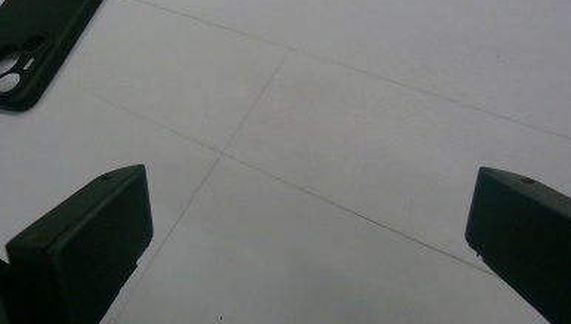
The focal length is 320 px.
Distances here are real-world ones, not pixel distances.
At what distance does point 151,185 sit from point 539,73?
25.1 cm

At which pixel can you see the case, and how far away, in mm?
(28, 33), 235 mm

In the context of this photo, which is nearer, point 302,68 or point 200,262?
point 200,262

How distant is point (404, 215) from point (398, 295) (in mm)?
40

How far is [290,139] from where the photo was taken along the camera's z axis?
0.645 ft

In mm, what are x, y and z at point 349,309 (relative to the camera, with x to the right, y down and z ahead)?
(31, 71, 154)

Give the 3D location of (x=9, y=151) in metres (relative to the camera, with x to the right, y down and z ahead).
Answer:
(-0.183, -0.007, 0.206)

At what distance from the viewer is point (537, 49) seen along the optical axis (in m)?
0.214

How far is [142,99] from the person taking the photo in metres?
0.217

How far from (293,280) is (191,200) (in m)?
0.072

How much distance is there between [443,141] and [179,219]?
0.519 ft

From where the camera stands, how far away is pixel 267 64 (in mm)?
224

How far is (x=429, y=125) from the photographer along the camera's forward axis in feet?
0.638

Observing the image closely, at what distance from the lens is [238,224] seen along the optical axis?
176 mm

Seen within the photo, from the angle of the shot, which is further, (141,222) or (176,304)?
(176,304)

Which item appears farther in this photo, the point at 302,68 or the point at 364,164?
the point at 302,68

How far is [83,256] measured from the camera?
0.202 feet

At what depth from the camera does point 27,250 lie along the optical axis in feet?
0.175
